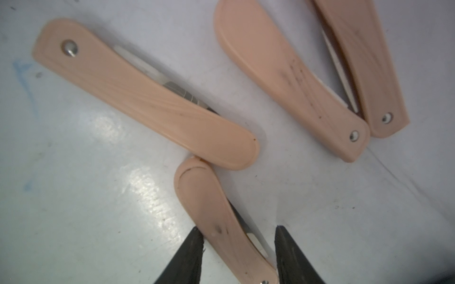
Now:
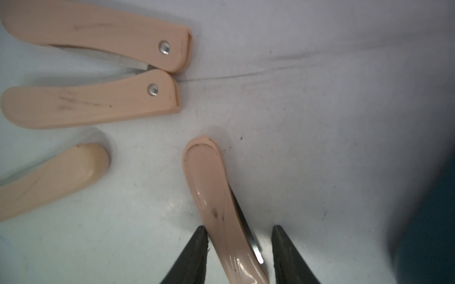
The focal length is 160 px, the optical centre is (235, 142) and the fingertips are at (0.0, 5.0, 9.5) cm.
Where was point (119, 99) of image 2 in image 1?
[330, 118]
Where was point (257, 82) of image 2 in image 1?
[390, 183]
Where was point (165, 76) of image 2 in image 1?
[368, 135]
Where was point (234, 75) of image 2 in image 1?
[386, 167]
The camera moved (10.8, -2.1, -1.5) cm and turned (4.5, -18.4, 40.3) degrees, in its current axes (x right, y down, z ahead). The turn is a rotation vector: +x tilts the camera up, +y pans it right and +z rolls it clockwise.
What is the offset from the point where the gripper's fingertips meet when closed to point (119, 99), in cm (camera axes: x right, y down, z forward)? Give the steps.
In image 1: (330, 118)
Lens distortion: small
Without the rotation = (330, 118) rotated by (-4.5, 18.4, -40.3) degrees = (362, 37)
Shift in x = 362 − 119 = 243 px
Pixels from centre = 362 − 235 = 127 px
Depth = (focal length × move right − pixels from centre × move ahead) ÷ shift = (160 × 10.8 − 127 × (-1.5)) ÷ 243 = (1728 − (-190.5)) ÷ 243 = 1918.5 ÷ 243 = 7.9 cm
Right of the camera = (x − centre x) × depth ÷ focal length = (119 − 235) × 7.9 ÷ 160 = -5.7 cm
Down from the camera = (y − centre y) × depth ÷ focal length = (99 − 142) × 7.9 ÷ 160 = -2.1 cm
Offset = (right, down, depth) − fingertips = (-5.7, -2.1, 7.9) − (0.0, 5.0, 9.5) = (-5.7, -7.1, -1.6) cm
Between the fingers? no
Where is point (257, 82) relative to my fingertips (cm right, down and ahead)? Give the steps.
In image 1: (390, 183)
Lens distortion: small
Without the rotation = (390, 183) rotated by (-4.5, 18.4, -40.3) degrees = (524, 26)
Shift in x = 524 − 257 = 267 px
Pixels from centre = 524 − 235 = 289 px
Depth = (focal length × move right − pixels from centre × move ahead) ÷ shift = (160 × 10.8 − 289 × (-1.5)) ÷ 267 = (1728 − (-433.5)) ÷ 267 = 2161.5 ÷ 267 = 8.1 cm
Right of the camera ≈ 1.1 cm
Down from the camera ≈ -2.8 cm
Offset = (right, down, depth) − fingertips = (1.1, -2.8, 8.1) − (0.0, 5.0, 9.5) = (1.1, -7.8, -1.4) cm
Between the fingers? no
